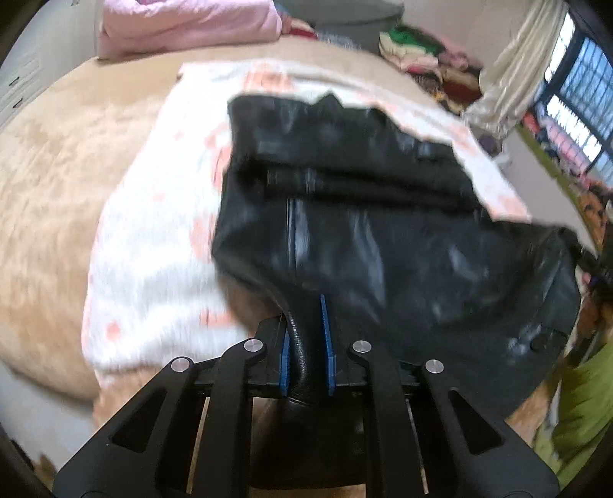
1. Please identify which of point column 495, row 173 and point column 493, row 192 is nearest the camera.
point column 493, row 192
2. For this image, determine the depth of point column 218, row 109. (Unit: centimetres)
~33.4 centimeters
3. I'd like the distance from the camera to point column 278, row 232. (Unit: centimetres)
~20.7 centimeters
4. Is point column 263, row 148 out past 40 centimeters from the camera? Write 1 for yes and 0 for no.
0
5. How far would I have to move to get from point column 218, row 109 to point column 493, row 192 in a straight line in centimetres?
~68.2 centimeters
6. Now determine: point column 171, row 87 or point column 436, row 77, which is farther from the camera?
point column 436, row 77
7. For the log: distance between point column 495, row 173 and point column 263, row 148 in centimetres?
~80.5 centimeters
